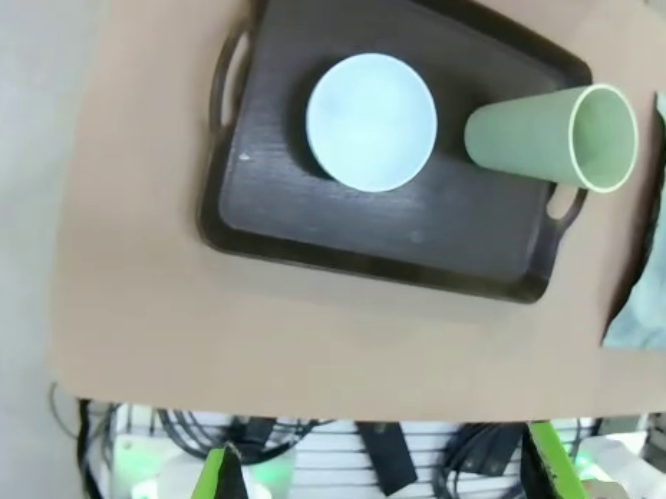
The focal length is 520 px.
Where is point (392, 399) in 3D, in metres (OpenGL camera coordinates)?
(0.067, -0.171, -0.574)

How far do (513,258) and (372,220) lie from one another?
19.5 cm

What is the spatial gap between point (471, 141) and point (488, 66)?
0.096m

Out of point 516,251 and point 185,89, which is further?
point 516,251

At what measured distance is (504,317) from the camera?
60.0 centimetres

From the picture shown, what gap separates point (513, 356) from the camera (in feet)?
2.027

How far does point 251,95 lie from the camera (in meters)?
0.434

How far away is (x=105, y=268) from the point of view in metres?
0.413

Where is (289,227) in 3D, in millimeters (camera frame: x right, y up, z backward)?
(-40, 21, -479)

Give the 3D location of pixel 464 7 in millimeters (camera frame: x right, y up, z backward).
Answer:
(127, 238, -463)

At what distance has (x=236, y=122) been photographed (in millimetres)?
433

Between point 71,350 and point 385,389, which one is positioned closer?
point 71,350

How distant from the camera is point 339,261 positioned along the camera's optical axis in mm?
500

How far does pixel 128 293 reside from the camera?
42.8 cm

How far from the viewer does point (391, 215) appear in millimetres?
522

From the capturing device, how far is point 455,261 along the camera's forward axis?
1.837ft

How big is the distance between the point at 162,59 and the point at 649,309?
0.694 metres

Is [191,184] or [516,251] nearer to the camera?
[191,184]

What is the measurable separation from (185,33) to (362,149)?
0.598 ft

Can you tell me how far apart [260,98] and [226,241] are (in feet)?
0.420

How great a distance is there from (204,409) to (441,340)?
27.1 centimetres
